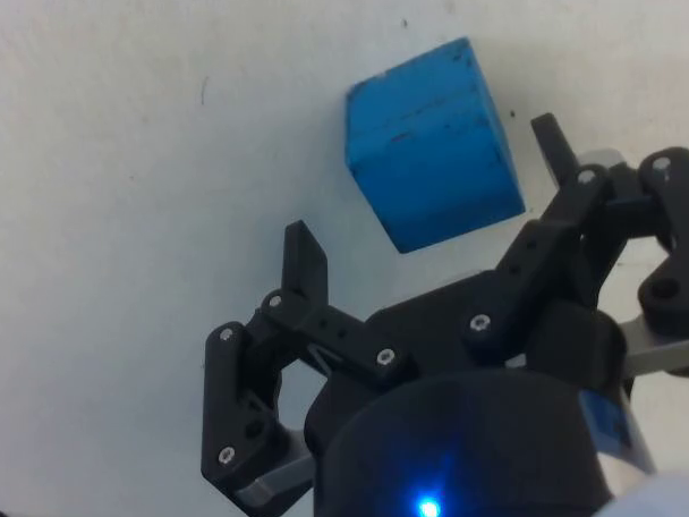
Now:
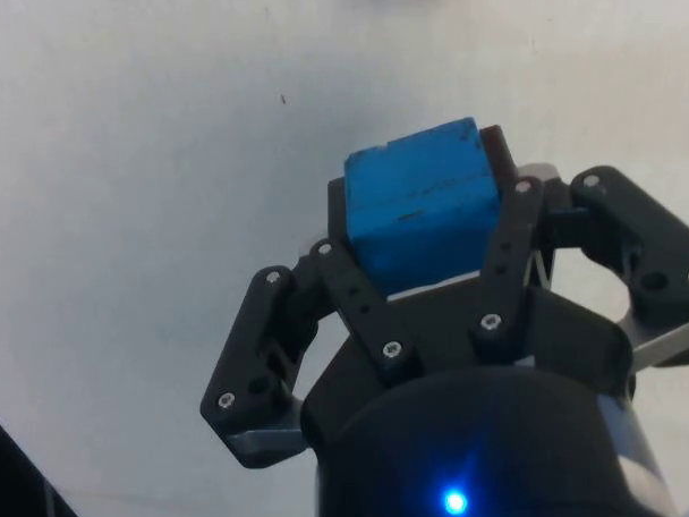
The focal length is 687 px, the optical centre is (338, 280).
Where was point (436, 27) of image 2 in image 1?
out of view
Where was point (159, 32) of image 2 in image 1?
out of view
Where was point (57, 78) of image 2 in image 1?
out of view
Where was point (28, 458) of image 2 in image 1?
out of view
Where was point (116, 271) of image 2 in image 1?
out of view
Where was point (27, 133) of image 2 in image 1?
out of view
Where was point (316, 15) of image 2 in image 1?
out of view
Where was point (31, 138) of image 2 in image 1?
out of view
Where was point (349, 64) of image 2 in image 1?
out of view
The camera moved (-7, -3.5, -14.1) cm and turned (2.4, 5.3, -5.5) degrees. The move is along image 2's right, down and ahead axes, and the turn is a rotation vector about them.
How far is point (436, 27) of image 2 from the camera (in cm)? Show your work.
Same point in image 1: out of view, so can't triangulate
Depth by eye ≈ 33.0 cm
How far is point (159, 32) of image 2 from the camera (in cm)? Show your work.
Same point in image 1: out of view, so can't triangulate
Depth by eye ≈ 33.5 cm
